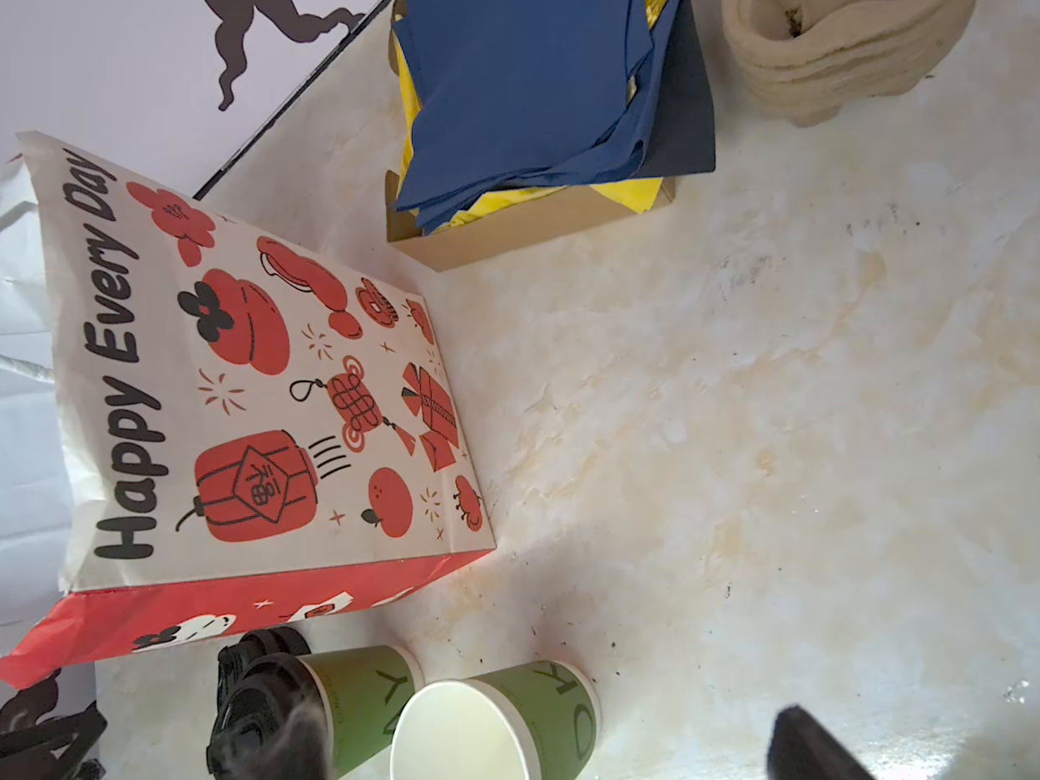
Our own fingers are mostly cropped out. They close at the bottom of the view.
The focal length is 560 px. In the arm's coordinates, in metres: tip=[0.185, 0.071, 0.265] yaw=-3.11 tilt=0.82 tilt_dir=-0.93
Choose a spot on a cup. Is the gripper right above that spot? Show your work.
Cup: at (492, 744)
Spot straight below the gripper: (783, 593)
Error right in the picture ~ -0.123 m
Error up in the picture ~ -0.064 m
Picture right, in the arm's axes = (cos(yaw), sin(yaw)) = (cos(-3.11), sin(-3.11)) = (-1.000, -0.032)
Picture up, in the arm's axes = (-sin(yaw), cos(yaw)) = (0.032, -1.000)
Move = error right * picture right + error up * picture up = -0.123 * (-1.000, -0.032) + (-0.064) * (0.032, -1.000) = (0.121, 0.068) m
Target = tip + move = (0.185, 0.071) + (0.121, 0.068) = (0.306, 0.139) m
Distance to move = sqrt(0.121**2 + 0.068**2) = 0.139 m
Lined up (within 0.02 m)? 0.139 >= 0.02, so no
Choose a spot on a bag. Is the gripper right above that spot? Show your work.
Bag: at (165, 501)
Spot straight below the gripper: (783, 593)
Error right in the picture ~ -0.181 m
Error up in the picture ~ 0.044 m
Picture right, in the arm's axes = (cos(yaw), sin(yaw)) = (cos(-3.11), sin(-3.11)) = (-1.000, -0.032)
Picture up, in the arm's axes = (-sin(yaw), cos(yaw)) = (0.032, -1.000)
Move = error right * picture right + error up * picture up = -0.181 * (-1.000, -0.032) + 0.044 * (0.032, -1.000) = (0.182, -0.038) m
Target = tip + move = (0.185, 0.071) + (0.182, -0.038) = (0.367, 0.033) m
Distance to move = sqrt(0.182**2 + (-0.038)**2) = 0.186 m
Lined up (within 0.02 m)? 0.186 >= 0.02, so no
